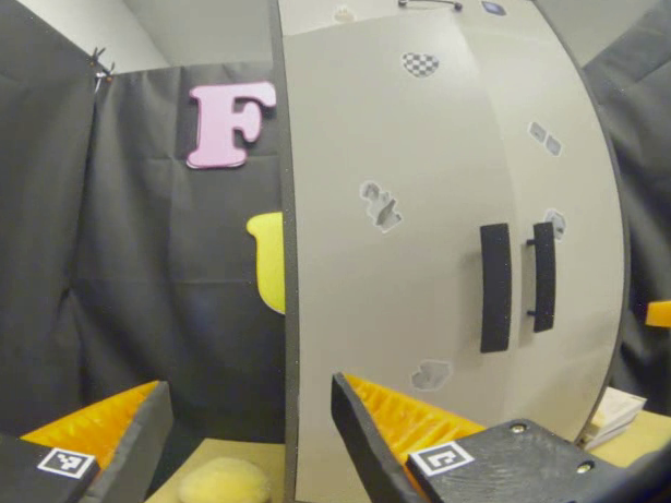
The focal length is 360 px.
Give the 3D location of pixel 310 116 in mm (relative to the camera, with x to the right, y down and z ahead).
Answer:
(-26, -196, 417)

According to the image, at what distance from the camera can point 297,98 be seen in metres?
0.418

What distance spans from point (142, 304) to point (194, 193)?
0.374 m

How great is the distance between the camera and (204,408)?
2.603 ft

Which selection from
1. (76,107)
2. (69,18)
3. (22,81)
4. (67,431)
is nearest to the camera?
(67,431)

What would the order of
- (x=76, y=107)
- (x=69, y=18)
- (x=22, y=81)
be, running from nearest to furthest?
(x=22, y=81) < (x=76, y=107) < (x=69, y=18)

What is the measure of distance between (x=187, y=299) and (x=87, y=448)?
0.816 m

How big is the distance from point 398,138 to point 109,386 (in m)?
0.944

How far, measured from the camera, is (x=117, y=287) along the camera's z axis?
2.581ft

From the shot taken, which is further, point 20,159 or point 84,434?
point 20,159

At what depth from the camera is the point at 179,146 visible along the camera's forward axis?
0.885 m

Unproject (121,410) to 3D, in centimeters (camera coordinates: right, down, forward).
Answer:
(-7.0, 7.0, 9.7)

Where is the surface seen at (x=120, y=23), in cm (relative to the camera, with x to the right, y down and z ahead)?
(-132.8, -171.6, 150.4)

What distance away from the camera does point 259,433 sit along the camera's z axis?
2.621 feet

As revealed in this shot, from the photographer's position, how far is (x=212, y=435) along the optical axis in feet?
2.597

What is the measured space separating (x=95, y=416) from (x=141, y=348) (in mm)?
834

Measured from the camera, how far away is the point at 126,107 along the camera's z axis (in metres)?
0.873

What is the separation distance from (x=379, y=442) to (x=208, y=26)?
9.496ft

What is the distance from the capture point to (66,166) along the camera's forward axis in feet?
2.610

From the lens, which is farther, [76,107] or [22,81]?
[76,107]

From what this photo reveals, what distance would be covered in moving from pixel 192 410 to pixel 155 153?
84.1 cm

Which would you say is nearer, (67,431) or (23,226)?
(67,431)

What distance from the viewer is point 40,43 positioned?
0.643 meters
